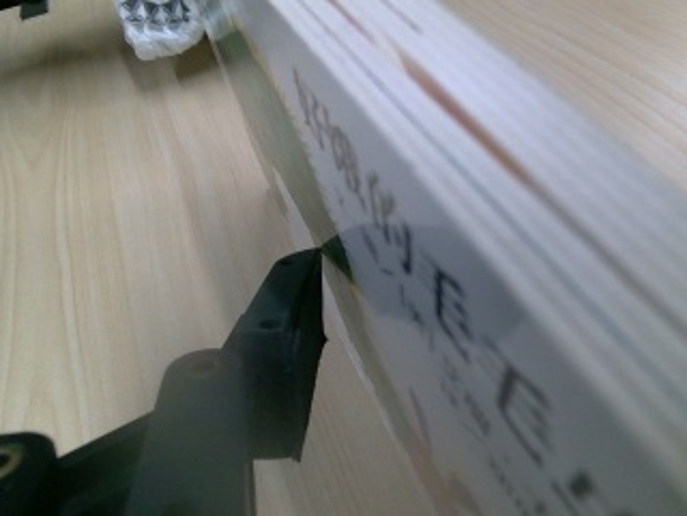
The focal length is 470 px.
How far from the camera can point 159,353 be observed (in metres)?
0.17

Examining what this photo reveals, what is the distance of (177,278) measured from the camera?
0.20m

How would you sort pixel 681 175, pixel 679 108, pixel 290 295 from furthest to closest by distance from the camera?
pixel 679 108 > pixel 681 175 > pixel 290 295

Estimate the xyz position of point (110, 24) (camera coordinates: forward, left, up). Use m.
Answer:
(0.357, 0.172, 0.173)

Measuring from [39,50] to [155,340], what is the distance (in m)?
0.29

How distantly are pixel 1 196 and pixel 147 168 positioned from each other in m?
0.08

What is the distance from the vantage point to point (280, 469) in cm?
14.3

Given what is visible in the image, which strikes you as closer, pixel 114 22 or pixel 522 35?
pixel 522 35

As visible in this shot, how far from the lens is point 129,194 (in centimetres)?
23.3

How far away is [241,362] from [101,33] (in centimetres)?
36.2

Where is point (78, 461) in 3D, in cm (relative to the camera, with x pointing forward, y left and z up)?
(6.8, 3.7, -2.9)

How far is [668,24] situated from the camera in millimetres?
249

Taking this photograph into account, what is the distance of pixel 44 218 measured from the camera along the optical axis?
23.4 cm

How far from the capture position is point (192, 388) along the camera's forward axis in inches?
2.84

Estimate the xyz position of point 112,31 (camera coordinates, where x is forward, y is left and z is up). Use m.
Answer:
(0.350, 0.167, 0.165)

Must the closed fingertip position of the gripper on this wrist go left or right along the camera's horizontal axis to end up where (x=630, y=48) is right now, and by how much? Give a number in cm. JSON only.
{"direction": "right", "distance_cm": 13.9}

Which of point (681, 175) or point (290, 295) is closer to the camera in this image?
point (290, 295)

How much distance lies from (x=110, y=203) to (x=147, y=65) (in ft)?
0.41

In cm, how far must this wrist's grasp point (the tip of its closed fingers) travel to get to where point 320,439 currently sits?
6.4

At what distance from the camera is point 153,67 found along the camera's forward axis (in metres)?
0.31

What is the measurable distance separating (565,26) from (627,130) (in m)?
0.10

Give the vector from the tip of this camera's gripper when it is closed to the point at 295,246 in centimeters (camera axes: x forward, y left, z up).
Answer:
(8.4, 3.7, 1.3)

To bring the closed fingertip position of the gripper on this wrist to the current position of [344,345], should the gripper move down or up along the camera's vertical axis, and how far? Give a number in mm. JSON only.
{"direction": "down", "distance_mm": 22}

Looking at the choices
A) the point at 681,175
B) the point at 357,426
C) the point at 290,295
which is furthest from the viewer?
the point at 681,175

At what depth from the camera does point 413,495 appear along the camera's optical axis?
13.2 centimetres

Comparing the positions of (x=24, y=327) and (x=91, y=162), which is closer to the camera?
(x=24, y=327)
